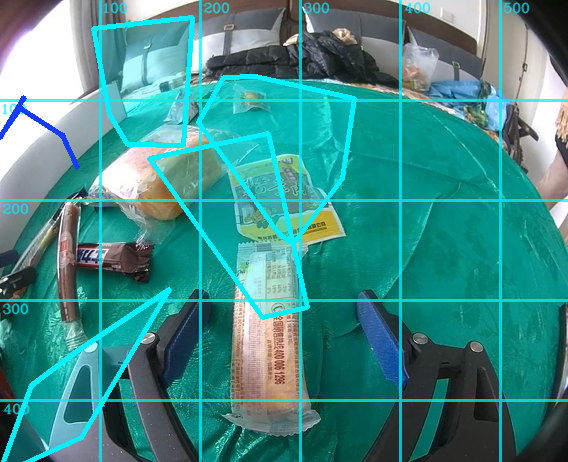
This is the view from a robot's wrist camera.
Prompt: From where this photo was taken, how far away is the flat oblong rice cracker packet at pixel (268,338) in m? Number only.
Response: 0.090

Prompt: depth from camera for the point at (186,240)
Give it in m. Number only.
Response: 0.146

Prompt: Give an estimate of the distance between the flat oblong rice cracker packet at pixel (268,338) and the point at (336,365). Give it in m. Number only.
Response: 0.041

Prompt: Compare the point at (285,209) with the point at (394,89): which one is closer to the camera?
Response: point at (285,209)

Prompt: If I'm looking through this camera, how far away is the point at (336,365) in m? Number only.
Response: 0.096

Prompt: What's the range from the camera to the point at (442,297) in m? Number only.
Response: 0.113

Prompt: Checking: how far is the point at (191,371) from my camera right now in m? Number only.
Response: 0.094

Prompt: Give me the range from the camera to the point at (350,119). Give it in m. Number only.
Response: 0.270

